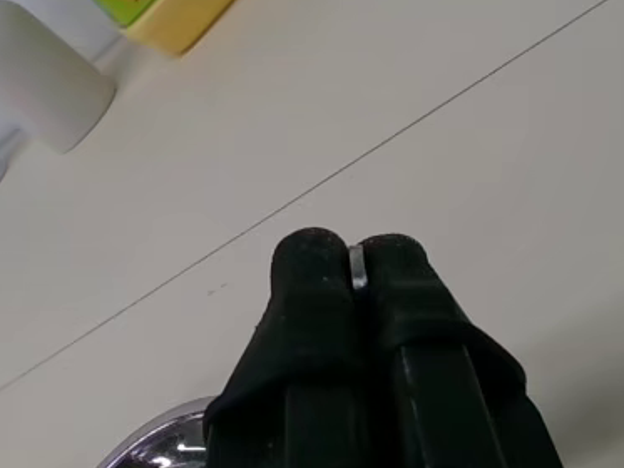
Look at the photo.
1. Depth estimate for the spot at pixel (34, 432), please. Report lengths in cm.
30.8
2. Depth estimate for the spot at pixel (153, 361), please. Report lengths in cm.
27.7
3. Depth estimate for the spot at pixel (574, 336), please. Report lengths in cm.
16.0
